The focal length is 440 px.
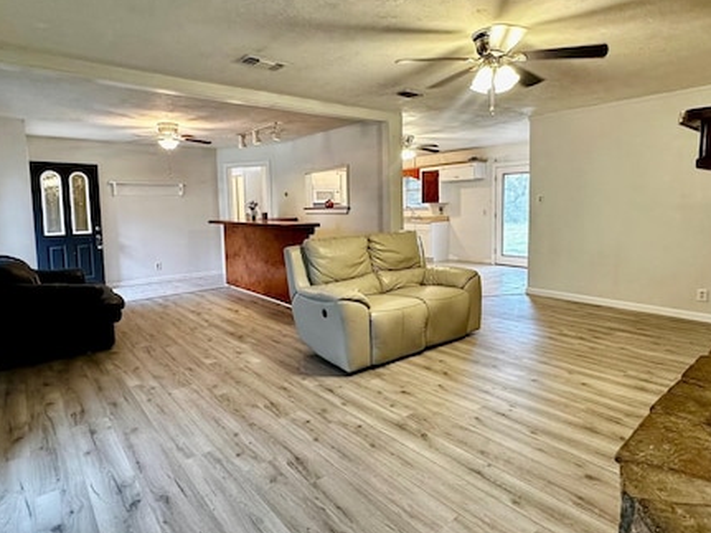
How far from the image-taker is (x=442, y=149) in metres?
8.92

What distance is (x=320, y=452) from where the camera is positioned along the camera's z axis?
2.37 m

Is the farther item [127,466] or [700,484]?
[127,466]

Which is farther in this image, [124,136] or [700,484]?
[124,136]

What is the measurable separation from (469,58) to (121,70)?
8.79ft

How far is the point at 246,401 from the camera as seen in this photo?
2986 millimetres

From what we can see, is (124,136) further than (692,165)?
Yes

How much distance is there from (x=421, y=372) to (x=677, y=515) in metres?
2.30

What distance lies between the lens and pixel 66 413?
2.88 m

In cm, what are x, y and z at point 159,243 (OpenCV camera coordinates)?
(-339, -42, 767)

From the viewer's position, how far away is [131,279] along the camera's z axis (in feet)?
24.4

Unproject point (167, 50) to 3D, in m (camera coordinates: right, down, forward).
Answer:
(-1.31, -1.51, 3.01)

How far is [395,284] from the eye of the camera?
4241mm

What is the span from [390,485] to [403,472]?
12 centimetres

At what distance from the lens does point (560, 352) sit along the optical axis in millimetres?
3732

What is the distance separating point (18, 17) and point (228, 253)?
174 inches

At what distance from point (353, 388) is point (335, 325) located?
1.58 ft

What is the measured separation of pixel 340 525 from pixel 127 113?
15.8 ft

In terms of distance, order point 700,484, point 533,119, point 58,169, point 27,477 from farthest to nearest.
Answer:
1. point 58,169
2. point 533,119
3. point 27,477
4. point 700,484

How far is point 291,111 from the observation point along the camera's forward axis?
4.59 m

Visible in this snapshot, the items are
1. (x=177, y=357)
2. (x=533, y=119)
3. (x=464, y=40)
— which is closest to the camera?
(x=464, y=40)

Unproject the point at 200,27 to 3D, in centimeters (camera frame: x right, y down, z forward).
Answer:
(-94, -146, 262)

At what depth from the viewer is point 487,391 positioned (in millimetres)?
3022
